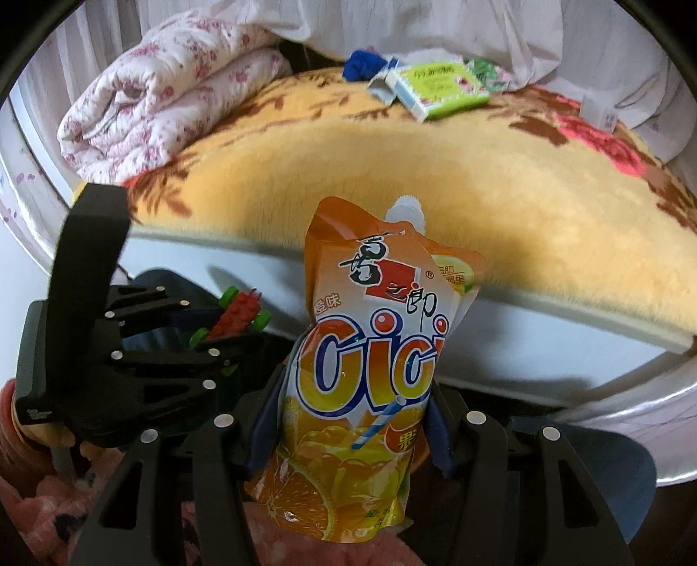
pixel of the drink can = Can't see any drink can
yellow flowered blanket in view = Y
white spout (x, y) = (407, 212)
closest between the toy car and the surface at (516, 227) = The surface at (516, 227)
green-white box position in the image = (440, 89)
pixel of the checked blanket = No checked blanket in this image
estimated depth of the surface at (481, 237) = 0.16 metres
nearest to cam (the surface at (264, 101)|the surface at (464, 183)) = The surface at (464, 183)
